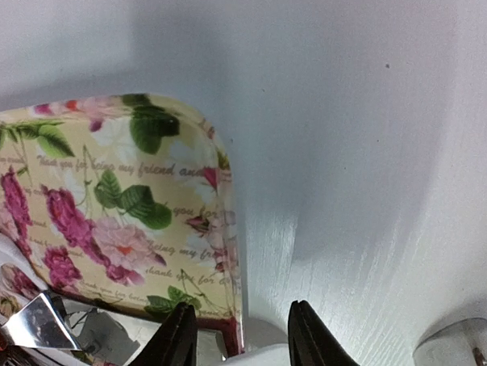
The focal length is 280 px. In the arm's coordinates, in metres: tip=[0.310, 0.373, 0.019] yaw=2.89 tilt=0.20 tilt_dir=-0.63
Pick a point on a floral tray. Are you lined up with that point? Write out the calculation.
Floral tray: at (114, 187)
Where the gripper would land: (259, 275)
Offset right in the image ≈ -0.060 m
Offset up in the image ≈ 0.037 m
Image right, in the arm's axes = (cos(yaw), sin(yaw)) = (cos(2.89), sin(2.89)) = (-0.969, 0.249)
Image up, in the arm's axes = (-sin(yaw), cos(yaw)) = (-0.249, -0.969)
Move = offset right × image right + offset up × image up = -0.060 × (-0.969, 0.249) + 0.037 × (-0.249, -0.969) = (0.049, -0.051) m
Target = tip + move = (0.310, 0.373) + (0.049, -0.051) = (0.359, 0.322) m
Distance to move = √(0.049² + (-0.051)²) = 0.071 m
Lined up (within 0.02 m)? 0.071 ≥ 0.02, so no
